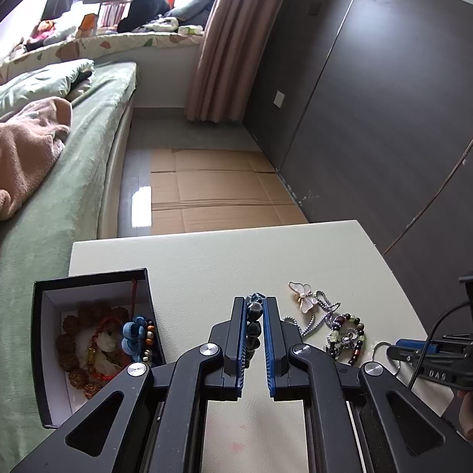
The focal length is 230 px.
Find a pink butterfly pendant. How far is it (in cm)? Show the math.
Location: (307, 300)
Edges: (297, 282), (311, 309)
Size in the image = √((311 − 297)² + (309 − 282)²) = 30 px
Physical size ≈ 3.5 cm
Depth = focal length × physical size ÷ size in the image = 230 × 3.5 ÷ 30 = 26.8 cm
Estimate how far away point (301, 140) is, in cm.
103.9
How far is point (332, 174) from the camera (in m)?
0.891
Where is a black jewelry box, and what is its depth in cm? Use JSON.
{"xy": [56, 298], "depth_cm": 14.0}
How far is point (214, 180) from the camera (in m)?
1.088
